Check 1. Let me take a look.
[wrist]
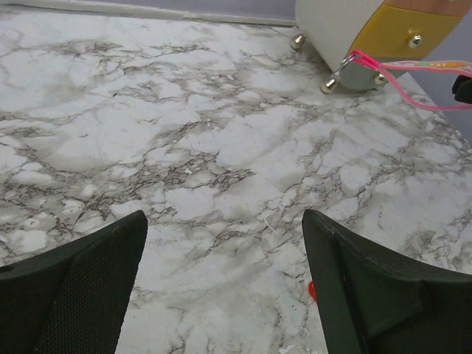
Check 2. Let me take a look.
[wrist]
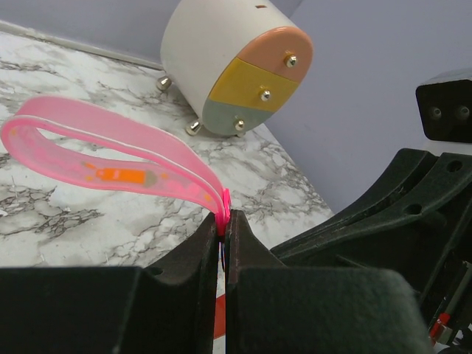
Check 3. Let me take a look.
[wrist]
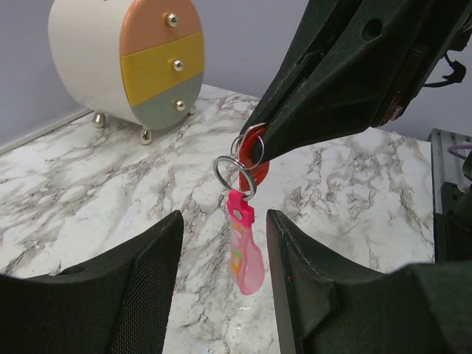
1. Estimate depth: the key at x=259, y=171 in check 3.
6.5 inches.
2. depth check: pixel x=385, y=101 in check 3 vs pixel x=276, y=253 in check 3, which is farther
Pixel x=385, y=101 in check 3.
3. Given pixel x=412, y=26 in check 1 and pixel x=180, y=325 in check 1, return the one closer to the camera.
Pixel x=180, y=325 in check 1.
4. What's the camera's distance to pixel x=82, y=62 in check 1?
15.4 inches.
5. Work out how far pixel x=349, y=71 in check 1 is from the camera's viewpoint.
19.2 inches.
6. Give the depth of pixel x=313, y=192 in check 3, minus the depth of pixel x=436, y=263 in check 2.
13.0 inches.
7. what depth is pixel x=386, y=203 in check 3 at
18.4 inches.
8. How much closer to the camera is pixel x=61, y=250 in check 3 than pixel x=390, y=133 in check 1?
7.4 inches.
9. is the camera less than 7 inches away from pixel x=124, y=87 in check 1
No.
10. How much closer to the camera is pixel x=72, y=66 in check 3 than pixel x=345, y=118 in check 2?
9.7 inches.
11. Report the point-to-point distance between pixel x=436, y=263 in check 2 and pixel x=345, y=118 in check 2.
25.1 inches.
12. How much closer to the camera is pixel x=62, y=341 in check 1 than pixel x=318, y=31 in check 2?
26.3 inches.
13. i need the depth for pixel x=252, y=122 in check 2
24.0 inches.
